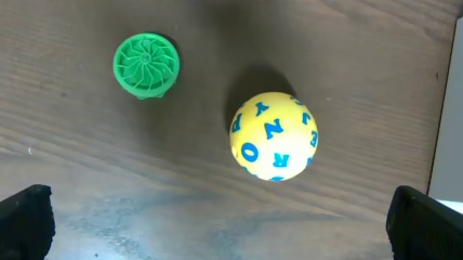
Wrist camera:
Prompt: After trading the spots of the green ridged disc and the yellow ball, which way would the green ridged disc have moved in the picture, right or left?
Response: right

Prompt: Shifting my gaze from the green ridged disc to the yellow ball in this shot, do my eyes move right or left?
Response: right

